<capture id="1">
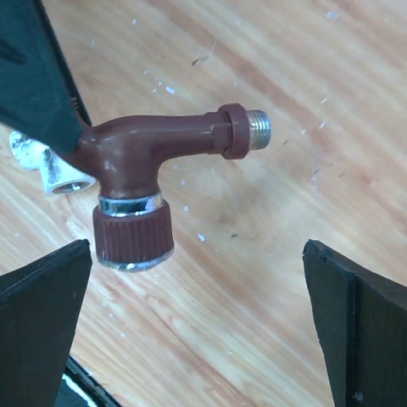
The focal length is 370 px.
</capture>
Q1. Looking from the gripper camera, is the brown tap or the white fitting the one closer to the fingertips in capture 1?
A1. The brown tap

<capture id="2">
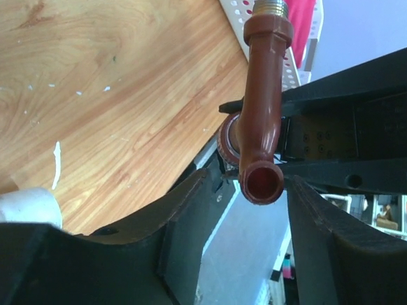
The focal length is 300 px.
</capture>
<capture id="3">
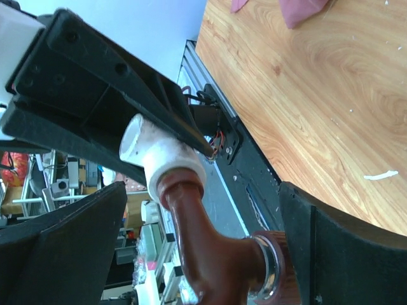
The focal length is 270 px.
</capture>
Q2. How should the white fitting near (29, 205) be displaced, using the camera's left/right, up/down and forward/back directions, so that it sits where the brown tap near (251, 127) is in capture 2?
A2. 13cm right, then 4cm up, then 2cm back

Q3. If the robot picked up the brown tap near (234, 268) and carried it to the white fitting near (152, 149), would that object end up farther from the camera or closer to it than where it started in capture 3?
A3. Farther

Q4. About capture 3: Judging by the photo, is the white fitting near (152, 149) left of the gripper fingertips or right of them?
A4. Left

